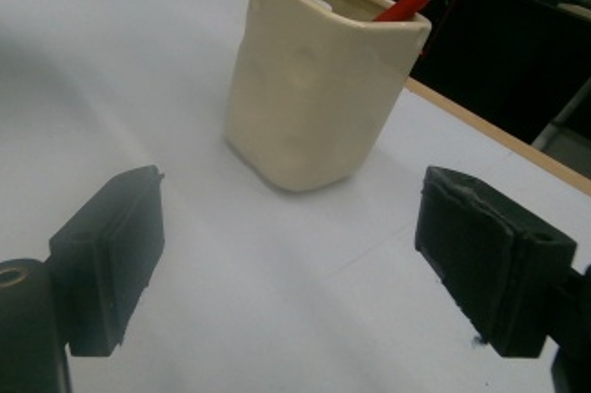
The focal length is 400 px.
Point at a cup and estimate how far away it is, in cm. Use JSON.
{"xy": [325, 62], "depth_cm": 18.6}
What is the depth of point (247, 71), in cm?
22.6
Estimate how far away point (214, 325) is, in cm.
16.6
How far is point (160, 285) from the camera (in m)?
0.174
